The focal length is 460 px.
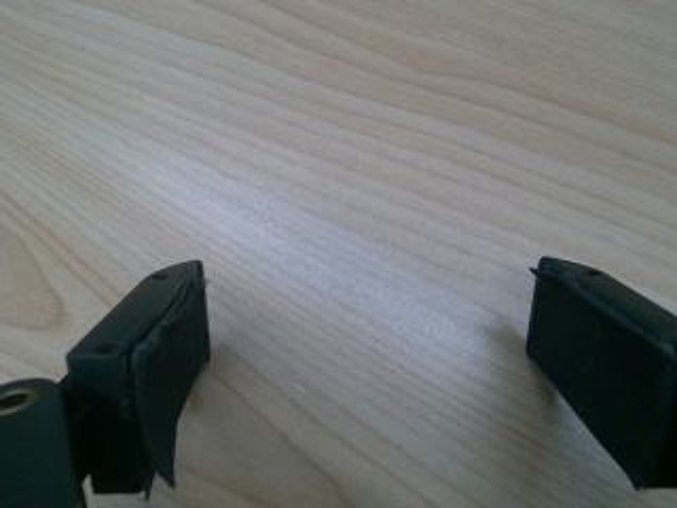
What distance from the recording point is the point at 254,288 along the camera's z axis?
119mm

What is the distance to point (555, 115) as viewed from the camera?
151mm

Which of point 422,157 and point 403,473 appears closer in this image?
point 403,473

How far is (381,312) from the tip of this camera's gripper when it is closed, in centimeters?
1.1

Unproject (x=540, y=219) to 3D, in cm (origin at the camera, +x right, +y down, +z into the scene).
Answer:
(5.8, -1.0, 13.3)

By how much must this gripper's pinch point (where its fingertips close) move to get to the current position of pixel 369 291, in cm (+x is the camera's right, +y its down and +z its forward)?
(0.1, 0.3, 0.8)

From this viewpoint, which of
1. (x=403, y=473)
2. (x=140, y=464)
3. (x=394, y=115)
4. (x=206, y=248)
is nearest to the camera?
(x=140, y=464)

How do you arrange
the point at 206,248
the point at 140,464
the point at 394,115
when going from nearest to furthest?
the point at 140,464, the point at 206,248, the point at 394,115

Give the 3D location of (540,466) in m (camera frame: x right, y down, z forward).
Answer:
(0.045, 0.048, 0.103)

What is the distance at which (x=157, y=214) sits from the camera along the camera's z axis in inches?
5.10

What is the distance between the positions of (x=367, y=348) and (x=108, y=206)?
83mm

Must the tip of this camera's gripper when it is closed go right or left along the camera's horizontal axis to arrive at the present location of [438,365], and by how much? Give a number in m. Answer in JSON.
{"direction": "right", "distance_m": 0.018}

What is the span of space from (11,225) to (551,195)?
0.508 ft

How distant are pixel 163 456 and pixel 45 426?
0.019 metres

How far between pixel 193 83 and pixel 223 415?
10.9 centimetres

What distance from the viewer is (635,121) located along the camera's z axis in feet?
0.493

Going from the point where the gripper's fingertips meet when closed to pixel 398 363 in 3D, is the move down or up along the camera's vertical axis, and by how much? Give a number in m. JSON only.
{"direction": "down", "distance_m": 0.020}

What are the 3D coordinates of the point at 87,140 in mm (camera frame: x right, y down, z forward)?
(-78, -35, 142)

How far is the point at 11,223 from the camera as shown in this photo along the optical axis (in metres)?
0.126

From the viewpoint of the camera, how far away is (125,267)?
12.2 cm

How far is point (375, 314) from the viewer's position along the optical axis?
118 millimetres

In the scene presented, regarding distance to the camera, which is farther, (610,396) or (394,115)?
(394,115)

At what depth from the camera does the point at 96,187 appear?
0.438ft

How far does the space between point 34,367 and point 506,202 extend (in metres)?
0.131

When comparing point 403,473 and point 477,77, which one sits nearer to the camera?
point 403,473

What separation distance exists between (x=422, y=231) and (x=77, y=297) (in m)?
0.093

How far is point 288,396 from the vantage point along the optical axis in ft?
0.352
